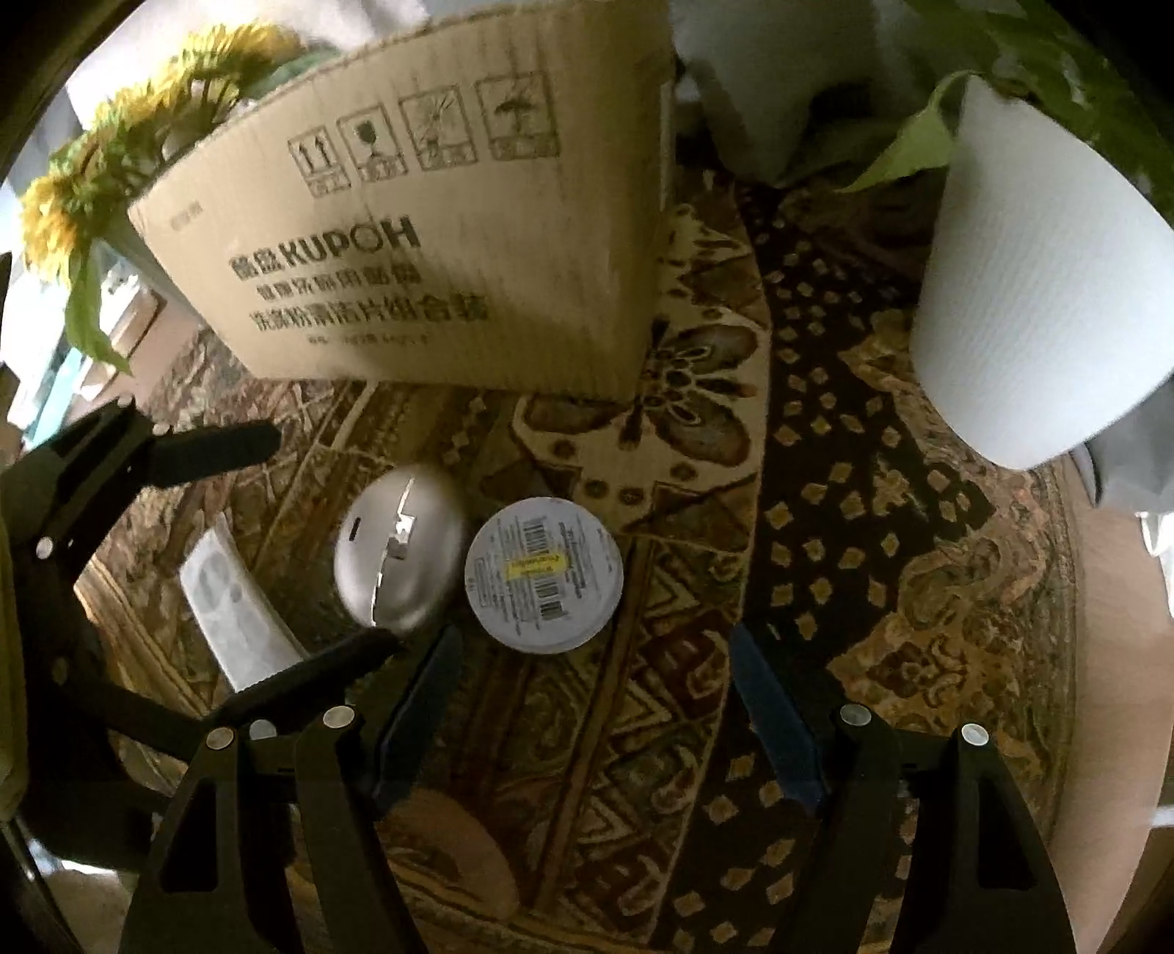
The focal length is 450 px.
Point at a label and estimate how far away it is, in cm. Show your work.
Location: (544, 571)
Edges: (484, 625), (602, 527)
Size in pixels = sqrt((602 - 484)**2 + (625 - 527)**2) = 153 px
True size ~ 4.8 cm
Depth = focal length * true size / size in pixels = 450 * 4.8 / 153 = 14.1 cm
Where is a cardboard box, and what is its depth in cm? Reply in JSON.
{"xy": [446, 207], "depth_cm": 10.0}
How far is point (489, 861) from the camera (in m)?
0.107
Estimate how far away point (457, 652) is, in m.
0.106
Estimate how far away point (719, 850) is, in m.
0.109
